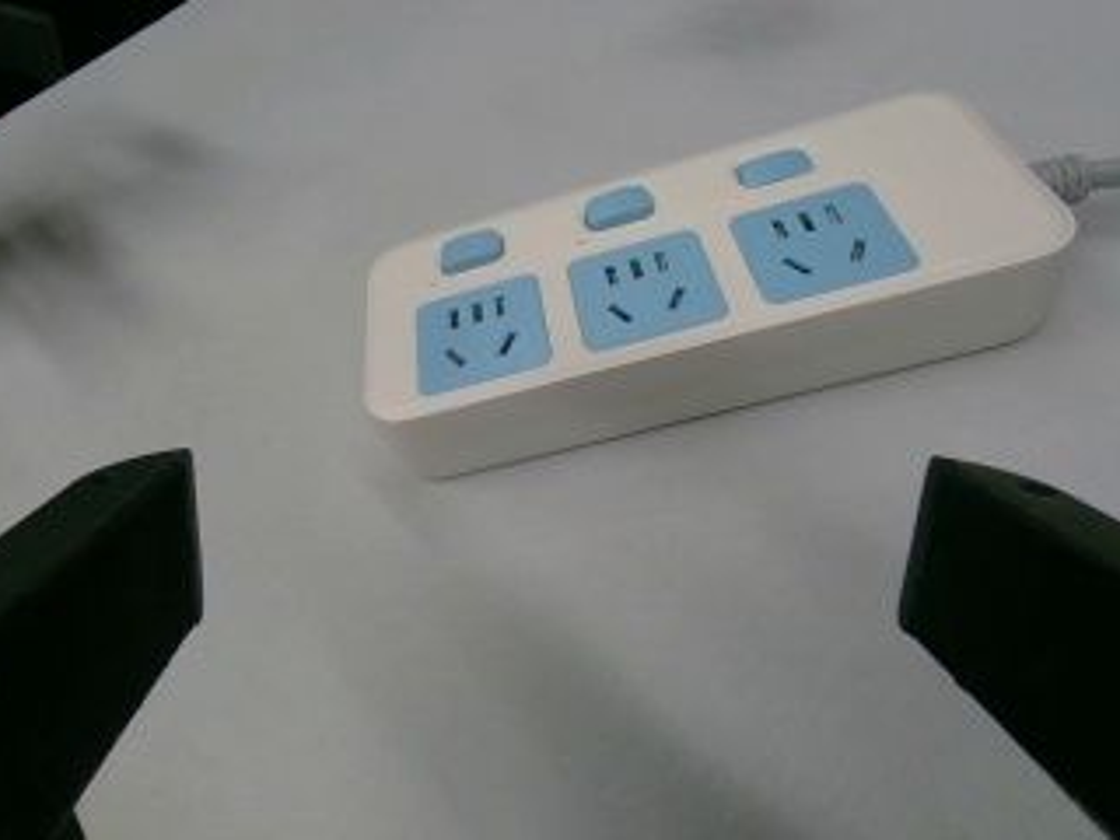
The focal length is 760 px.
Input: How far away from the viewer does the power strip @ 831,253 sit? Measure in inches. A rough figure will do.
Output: 7
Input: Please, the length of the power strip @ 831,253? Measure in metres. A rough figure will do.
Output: 0.16
